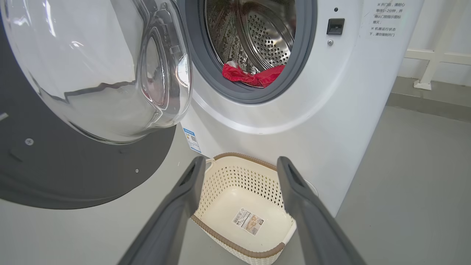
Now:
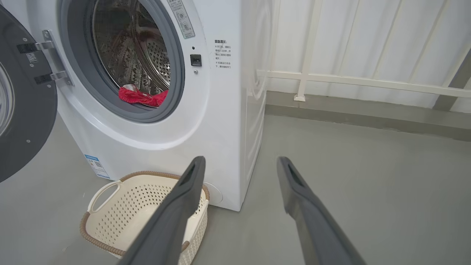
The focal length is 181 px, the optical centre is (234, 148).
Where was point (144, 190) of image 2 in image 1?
[232, 171]
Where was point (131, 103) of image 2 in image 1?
[233, 82]
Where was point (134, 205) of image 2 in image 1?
[222, 184]
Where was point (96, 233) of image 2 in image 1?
hidden
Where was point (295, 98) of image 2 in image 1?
[416, 84]
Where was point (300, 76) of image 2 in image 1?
[430, 56]
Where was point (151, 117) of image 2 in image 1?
[254, 97]
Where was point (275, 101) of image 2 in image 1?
hidden
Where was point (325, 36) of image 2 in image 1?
out of view
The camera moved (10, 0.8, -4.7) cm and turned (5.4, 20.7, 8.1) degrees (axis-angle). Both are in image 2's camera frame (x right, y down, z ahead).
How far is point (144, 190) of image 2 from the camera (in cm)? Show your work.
Match in image 1: (232, 171)
Lens distortion: small
Without the rotation = (232, 171) rotated by (-5.4, -20.7, -8.1) degrees = (168, 196)
Shift in x = 168 − 144 = 24 px
Pixels from centre = 168 − 234 = -66 px
Depth = (focal length × move right − pixels from centre × move ahead) / shift = (181 × 10 − (-66) × (-4.7)) / 24 = (1810 − 310.2) / 24 = 1499.8 / 24 = 62.5 cm
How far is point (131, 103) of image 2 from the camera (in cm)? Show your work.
Match in image 1: (233, 82)
Lens distortion: small
Without the rotation = (233, 82) rotated by (-5.4, -20.7, -8.1) degrees = (157, 102)
Shift in x = 157 − 131 = 26 px
Pixels from centre = 157 − 234 = -77 px
Depth = (focal length × move right − pixels from centre × move ahead) / shift = (181 × 10 − (-77) × (-4.7)) / 26 = (1810 − 361.9) / 26 = 1448.1 / 26 = 55.7 cm
